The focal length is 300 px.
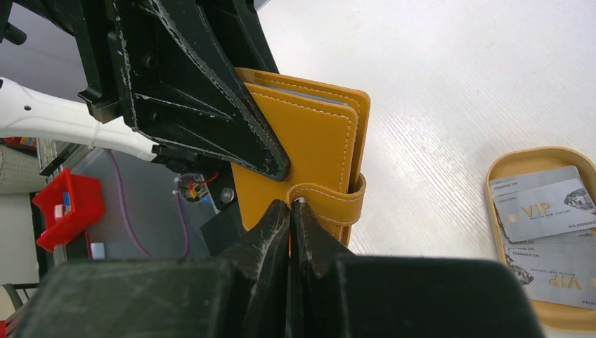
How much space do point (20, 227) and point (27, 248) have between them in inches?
6.29

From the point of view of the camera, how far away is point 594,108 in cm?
35.8

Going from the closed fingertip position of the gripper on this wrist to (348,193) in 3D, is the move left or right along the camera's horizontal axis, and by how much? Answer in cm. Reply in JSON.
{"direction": "right", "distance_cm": 2.7}

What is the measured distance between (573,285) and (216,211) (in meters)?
0.517

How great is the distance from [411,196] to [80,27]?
40.7 cm

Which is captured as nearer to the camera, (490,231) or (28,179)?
(490,231)

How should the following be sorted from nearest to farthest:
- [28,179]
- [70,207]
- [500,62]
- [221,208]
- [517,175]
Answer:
[517,175], [500,62], [221,208], [70,207], [28,179]

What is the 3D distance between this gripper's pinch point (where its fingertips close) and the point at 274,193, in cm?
1.9

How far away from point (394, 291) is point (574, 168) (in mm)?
432

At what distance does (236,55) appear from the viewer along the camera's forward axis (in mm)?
141

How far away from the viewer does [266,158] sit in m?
0.144

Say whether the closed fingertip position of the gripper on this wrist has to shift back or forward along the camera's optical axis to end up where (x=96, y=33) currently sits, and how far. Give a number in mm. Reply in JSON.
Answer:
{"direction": "back", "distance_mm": 23}

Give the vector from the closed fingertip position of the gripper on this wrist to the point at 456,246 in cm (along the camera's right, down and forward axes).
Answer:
(21.1, 8.4, 24.1)

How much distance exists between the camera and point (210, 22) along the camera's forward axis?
0.135 metres

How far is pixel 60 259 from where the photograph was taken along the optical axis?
2.356ft

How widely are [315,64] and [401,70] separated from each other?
154 mm

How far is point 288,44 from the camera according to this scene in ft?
1.934

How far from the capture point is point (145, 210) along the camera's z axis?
0.666 meters

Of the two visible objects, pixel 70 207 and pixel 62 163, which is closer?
pixel 70 207

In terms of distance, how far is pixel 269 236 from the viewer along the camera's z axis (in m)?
0.094

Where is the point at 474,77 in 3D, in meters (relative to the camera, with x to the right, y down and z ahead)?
(0.254, -0.128, 0.426)

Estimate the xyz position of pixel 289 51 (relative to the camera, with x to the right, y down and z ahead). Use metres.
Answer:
(-0.011, -0.224, 0.584)

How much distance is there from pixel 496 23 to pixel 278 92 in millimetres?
451

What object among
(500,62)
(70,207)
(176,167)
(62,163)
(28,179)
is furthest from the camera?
(28,179)

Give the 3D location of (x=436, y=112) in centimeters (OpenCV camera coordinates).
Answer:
(20.4, -8.0, 43.8)

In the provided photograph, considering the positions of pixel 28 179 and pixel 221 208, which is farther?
pixel 28 179

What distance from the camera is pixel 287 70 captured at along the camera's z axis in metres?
0.577
